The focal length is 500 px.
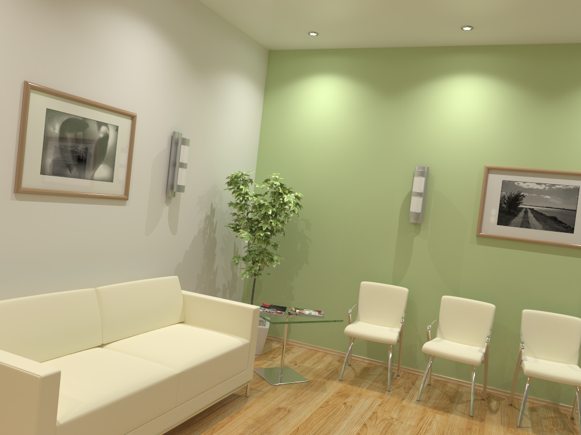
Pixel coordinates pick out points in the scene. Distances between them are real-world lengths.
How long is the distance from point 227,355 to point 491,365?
8.90 feet

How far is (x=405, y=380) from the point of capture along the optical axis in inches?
193

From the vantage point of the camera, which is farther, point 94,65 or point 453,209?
point 453,209

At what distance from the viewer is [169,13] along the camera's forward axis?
425cm

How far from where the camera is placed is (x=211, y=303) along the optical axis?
4148 mm

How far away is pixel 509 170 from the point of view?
480 centimetres

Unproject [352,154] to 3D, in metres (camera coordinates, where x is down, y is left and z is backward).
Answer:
(-0.69, -0.67, -5.45)

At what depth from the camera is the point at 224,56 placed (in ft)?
16.6

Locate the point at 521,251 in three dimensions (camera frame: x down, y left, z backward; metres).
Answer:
(0.32, -2.19, -4.76)

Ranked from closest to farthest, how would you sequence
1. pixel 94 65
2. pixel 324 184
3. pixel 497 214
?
1. pixel 94 65
2. pixel 497 214
3. pixel 324 184

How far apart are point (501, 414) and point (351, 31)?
149 inches

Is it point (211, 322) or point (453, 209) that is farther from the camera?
point (453, 209)

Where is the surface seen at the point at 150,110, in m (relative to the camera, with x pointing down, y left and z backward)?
(-0.89, 1.16, -4.18)

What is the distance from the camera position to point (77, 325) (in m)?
3.20

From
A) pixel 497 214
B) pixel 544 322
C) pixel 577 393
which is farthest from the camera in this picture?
pixel 497 214

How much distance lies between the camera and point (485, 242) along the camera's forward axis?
16.1ft

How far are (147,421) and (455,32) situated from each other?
4.14 metres

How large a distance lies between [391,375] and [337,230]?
1601 millimetres

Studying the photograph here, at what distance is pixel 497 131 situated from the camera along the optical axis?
4.87 meters

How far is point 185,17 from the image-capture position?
445 centimetres

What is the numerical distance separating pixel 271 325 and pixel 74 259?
274cm

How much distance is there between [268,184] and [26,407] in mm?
3280

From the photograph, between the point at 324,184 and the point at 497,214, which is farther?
the point at 324,184
